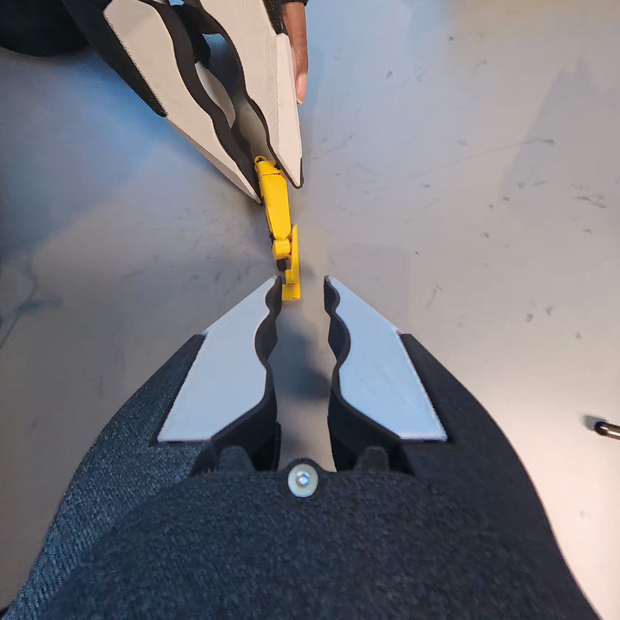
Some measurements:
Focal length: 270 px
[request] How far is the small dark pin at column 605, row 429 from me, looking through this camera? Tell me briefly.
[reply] Approximately 142 mm.
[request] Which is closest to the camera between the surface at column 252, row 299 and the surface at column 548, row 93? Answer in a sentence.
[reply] The surface at column 252, row 299 is closest.
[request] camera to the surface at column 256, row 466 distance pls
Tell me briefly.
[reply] About 151 mm.
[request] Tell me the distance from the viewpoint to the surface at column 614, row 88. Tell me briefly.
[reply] Maybe 176 mm.
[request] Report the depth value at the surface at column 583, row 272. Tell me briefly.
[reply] Looks like 160 mm.
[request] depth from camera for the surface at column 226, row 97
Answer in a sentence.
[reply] The camera is 170 mm from the surface at column 226, row 97.
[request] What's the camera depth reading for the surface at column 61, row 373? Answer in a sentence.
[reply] I'd estimate 162 mm.
